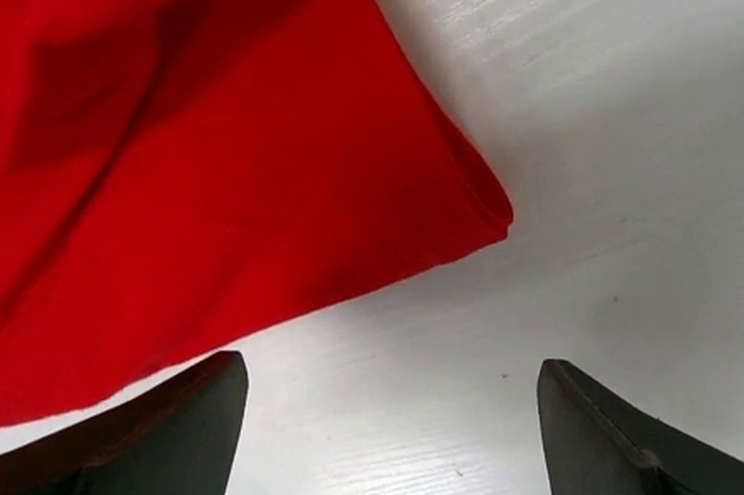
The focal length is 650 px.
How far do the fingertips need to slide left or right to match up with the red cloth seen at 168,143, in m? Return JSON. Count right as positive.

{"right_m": -0.054}

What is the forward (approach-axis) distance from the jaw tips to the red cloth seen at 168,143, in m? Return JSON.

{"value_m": 0.048}

